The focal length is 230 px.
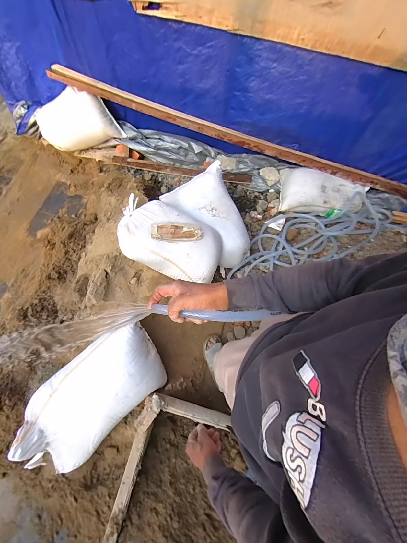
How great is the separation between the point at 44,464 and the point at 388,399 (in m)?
1.38

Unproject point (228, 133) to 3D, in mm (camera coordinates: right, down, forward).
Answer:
(156, -864, 1418)

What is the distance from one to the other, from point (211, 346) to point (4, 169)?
2078 mm

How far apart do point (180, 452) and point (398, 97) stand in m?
1.96

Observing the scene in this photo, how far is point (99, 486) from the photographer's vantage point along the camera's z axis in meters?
0.98

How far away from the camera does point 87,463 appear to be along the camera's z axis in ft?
3.32

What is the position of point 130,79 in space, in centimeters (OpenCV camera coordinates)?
(-43.0, -113.2, 133.5)

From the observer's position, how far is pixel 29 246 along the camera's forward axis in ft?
5.03

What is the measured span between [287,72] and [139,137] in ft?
3.21

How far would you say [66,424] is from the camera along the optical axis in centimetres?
91.0

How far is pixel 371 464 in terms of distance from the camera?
0.14 m

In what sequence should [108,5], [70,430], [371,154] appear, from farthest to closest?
[371,154], [108,5], [70,430]

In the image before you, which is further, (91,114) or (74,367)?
(91,114)

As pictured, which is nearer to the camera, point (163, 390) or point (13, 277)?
point (163, 390)

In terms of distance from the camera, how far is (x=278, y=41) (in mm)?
1032

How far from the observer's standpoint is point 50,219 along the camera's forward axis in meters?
1.59

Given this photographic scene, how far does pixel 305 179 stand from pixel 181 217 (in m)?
0.89

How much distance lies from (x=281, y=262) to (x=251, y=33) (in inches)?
43.74

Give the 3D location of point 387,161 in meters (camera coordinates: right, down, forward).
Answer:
(1.122, -0.671, 1.380)

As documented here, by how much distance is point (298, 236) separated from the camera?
4.654 ft

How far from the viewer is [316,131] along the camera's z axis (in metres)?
1.34

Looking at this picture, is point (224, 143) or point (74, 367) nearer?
point (74, 367)

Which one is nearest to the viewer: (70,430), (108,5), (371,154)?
(70,430)
